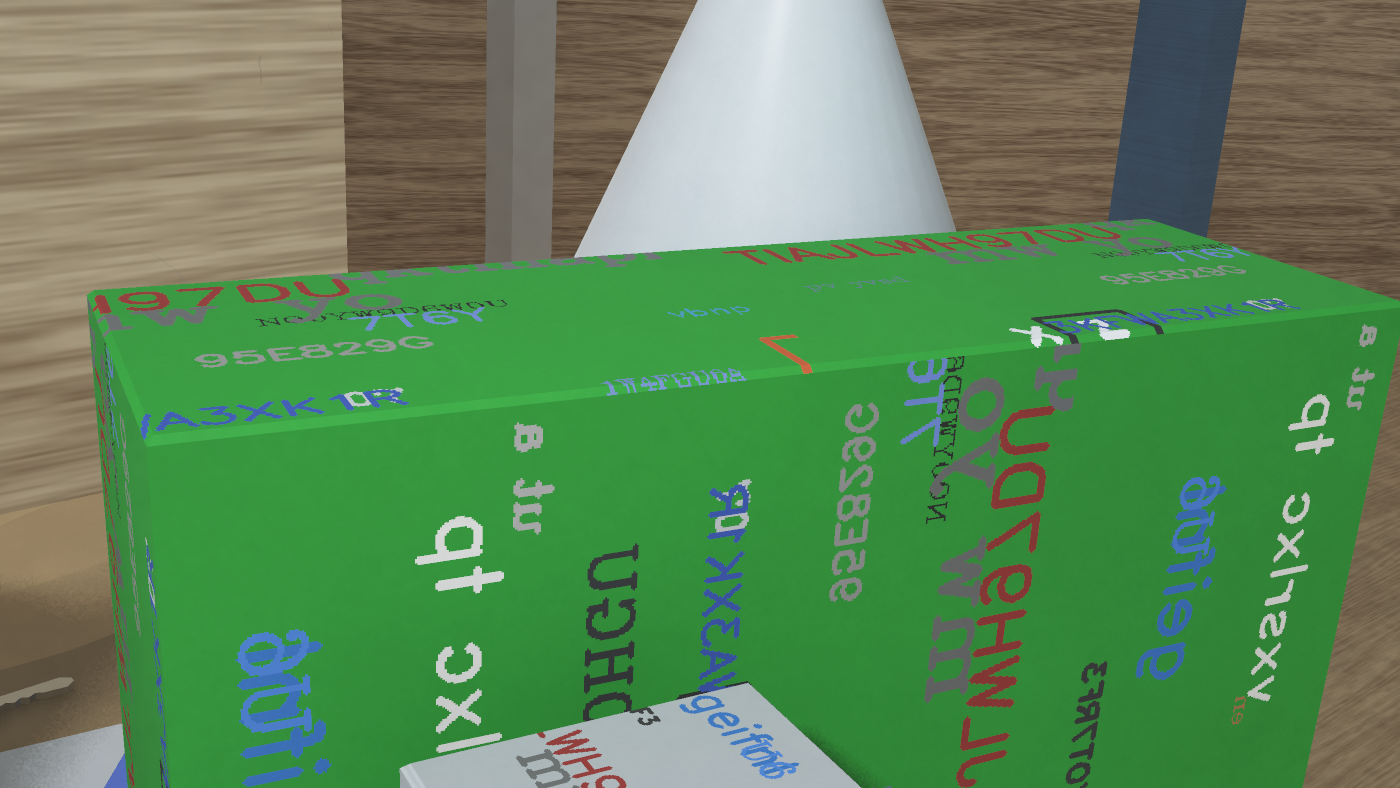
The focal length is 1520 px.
Question: What's the z-distance of the point at (368, 174) from the camera? Measure in inches. Leave out the unit.
Answer: 116.8

Question: Is it more than 5 inches from the camera to the point at (1246, 716)? Return a boolean.
Answer: True

Question: How far does the camera sit from the point at (1314, 666)? Measure in inches. Leave out the unit.
Answer: 9.2

Question: Camera-to-point at (704, 605) range? Measure in inches. Leave out the unit.
Answer: 7.0

Question: how far away is the point at (831, 594) from the camera in this shot
Measure in inches. Leave out the unit.
Answer: 7.3

Question: How far does the camera sit from the point at (987, 670)? Measure in inches. Leave out the unit.
Answer: 8.0

